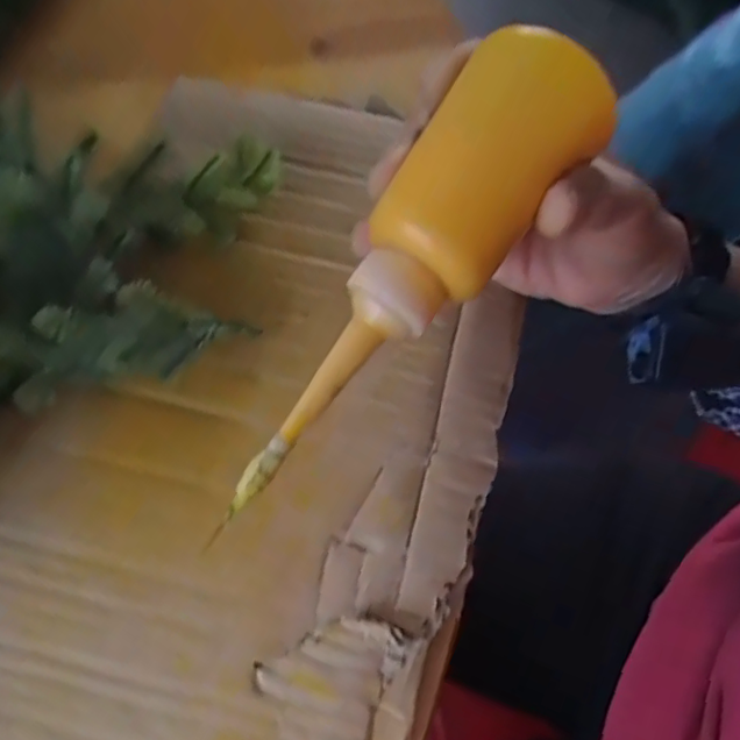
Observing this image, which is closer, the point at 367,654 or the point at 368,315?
the point at 368,315

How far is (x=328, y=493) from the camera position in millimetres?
280

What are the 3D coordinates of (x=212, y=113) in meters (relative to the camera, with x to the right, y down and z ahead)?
(-0.075, -0.122, 0.322)

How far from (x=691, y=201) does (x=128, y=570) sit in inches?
33.02

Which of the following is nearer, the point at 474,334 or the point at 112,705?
the point at 112,705

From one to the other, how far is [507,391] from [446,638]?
0.105m

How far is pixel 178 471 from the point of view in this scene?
0.281 metres

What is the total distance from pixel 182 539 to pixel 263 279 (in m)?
0.120

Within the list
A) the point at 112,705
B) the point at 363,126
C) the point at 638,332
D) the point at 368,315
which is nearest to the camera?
the point at 368,315

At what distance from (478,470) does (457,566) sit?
0.132 feet

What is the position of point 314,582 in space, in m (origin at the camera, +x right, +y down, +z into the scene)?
(-0.022, 0.085, 0.270)

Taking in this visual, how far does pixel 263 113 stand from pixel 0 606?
0.795 feet

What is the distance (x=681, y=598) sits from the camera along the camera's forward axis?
399 millimetres

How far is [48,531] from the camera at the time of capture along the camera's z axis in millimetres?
274

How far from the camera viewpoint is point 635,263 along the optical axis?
277mm

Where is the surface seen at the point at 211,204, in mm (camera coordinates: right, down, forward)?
(-72, -75, 307)

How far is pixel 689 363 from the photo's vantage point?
11.04 inches

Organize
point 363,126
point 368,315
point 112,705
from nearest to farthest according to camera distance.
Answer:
point 368,315 < point 112,705 < point 363,126

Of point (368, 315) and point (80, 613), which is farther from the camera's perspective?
point (80, 613)

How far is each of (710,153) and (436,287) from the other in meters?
0.667

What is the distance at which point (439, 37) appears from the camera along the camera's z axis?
32.4cm

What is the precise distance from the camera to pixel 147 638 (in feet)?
0.862

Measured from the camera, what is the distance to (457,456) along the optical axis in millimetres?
284
